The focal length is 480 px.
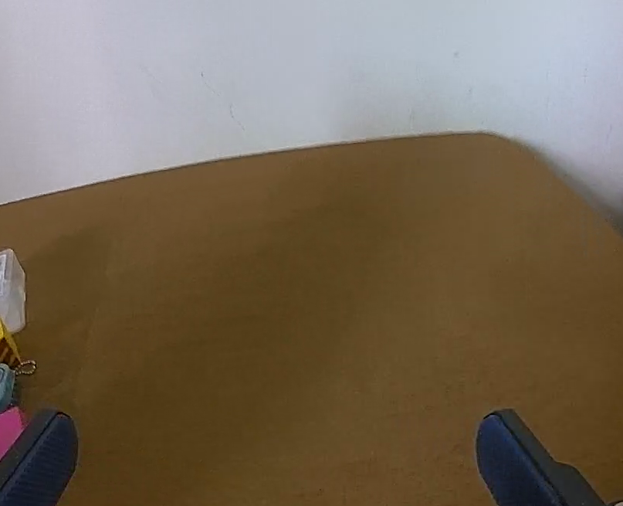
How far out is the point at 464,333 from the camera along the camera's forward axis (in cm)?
31.0

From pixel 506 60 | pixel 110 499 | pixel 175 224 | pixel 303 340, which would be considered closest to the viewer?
pixel 110 499

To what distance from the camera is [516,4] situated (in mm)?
507

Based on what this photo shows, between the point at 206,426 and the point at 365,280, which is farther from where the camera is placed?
the point at 365,280

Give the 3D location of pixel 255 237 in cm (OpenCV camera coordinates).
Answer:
(-5.0, -1.4, 42.9)

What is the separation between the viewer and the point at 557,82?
574 mm

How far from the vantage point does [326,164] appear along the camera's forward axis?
55.3cm

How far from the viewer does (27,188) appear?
0.569 m

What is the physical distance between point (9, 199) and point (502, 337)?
0.633 metres

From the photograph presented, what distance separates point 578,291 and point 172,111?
0.484 m

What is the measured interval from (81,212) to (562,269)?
51.1 cm

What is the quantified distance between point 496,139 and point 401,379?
1.426 ft

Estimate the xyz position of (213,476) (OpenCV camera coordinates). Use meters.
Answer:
(-0.052, 0.121, 0.233)

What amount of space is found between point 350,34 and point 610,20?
0.393m

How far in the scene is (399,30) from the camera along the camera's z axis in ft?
1.710

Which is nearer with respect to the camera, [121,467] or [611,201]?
[121,467]

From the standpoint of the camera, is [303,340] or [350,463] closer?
[350,463]

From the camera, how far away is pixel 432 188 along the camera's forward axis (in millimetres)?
480

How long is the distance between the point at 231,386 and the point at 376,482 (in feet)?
0.365

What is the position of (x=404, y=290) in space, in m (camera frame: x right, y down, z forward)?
(0.070, 0.028, 0.351)

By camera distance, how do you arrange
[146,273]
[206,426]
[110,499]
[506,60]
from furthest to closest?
1. [506,60]
2. [146,273]
3. [206,426]
4. [110,499]

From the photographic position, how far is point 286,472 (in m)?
0.234

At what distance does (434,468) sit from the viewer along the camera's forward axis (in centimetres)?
22.8
